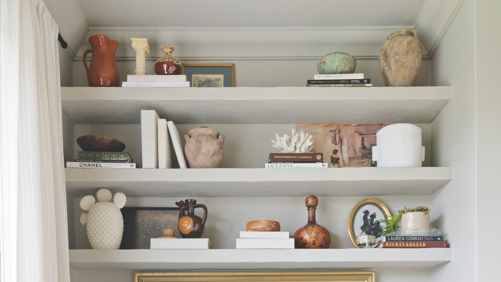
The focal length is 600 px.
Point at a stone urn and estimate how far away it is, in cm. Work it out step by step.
Position in the image: (400, 58)
Opposite edges: (397, 85), (404, 28)
Span in the image = sqrt((404 - 397)^2 + (85 - 28)^2) = 57 px
Actual span: about 24.0 cm
Distance = focal length * actual span / span in the image = 600 * 24.0 / 57 = 252.6 cm
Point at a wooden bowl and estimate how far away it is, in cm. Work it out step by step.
Position in the image: (100, 143)
Opposite edges: (76, 141), (125, 146)
Span in the image = sqrt((125 - 76)^2 + (146 - 141)^2) = 49 px
Actual span: about 19.7 cm
Distance = focal length * actual span / span in the image = 600 * 19.7 / 49 = 241.2 cm
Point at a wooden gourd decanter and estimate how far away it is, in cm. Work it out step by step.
Position in the image: (312, 230)
Opposite edges: (311, 194), (312, 248)
Span in the image = sqrt((312 - 311)^2 + (248 - 194)^2) = 54 px
Actual span: about 21.8 cm
Distance = focal length * actual span / span in the image = 600 * 21.8 / 54 = 242.2 cm
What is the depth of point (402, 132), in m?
2.418
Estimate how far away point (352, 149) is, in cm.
265.2
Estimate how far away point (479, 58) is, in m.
2.223
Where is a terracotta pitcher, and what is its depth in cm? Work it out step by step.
Position in the image: (102, 62)
Opposite edges: (100, 35), (103, 86)
Span in the image = sqrt((103 - 100)^2 + (86 - 35)^2) = 51 px
Actual span: about 21.5 cm
Distance = focal length * actual span / span in the image = 600 * 21.5 / 51 = 252.9 cm
